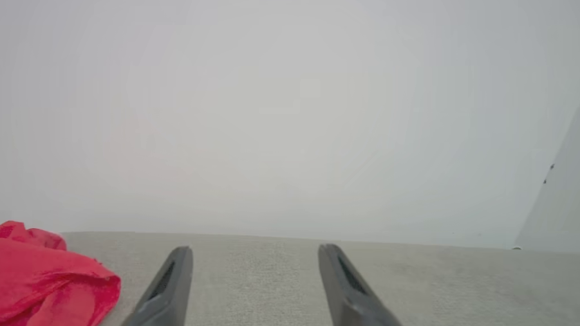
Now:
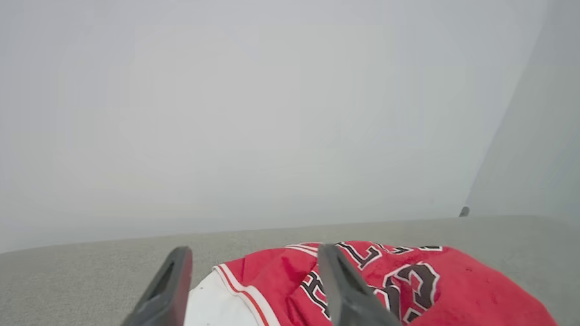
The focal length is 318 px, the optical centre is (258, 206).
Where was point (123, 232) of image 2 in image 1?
[168, 233]
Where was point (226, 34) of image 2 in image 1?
[279, 59]
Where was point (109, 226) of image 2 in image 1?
[156, 226]
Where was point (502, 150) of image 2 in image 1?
[557, 189]
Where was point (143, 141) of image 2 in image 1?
[196, 151]
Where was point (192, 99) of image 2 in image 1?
[243, 115]
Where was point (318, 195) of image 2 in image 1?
[357, 218]
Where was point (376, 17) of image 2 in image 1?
[422, 49]
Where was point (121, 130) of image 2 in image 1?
[178, 139]
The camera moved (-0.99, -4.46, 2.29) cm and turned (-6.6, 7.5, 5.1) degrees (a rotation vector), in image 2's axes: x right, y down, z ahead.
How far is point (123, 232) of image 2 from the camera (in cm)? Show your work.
Same point in image 1: (168, 233)
Lens distortion: small
Corrected for the turn = (168, 233) rotated by (6.6, -7.5, -5.1) degrees = (123, 207)
Disparity in y = 207 − 232 = -25 px
Pixels from centre = 207 − 206 = 1 px
Depth = (focal length × move down − pixels from centre × move ahead) / disparity = (318 × (-4.46) − 1 × 2.29) / (-25) = (-1418.28 − 2.29) / (-25) = -1420.57 / (-25) = 56.8 cm
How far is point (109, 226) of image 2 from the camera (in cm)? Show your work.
Same point in image 1: (156, 226)
Lens distortion: small
Corrected for the turn = (156, 226) rotated by (6.6, -7.5, -5.1) degrees = (109, 201)
Disparity in y = 201 − 226 = -25 px
Pixels from centre = 201 − 206 = -5 px
Depth = (focal length × move down − pixels from centre × move ahead) / disparity = (318 × (-4.46) − (-5) × 2.29) / (-25) = (-1418.28 − (-11.45)) / (-25) = -1406.83 / (-25) = 56.3 cm
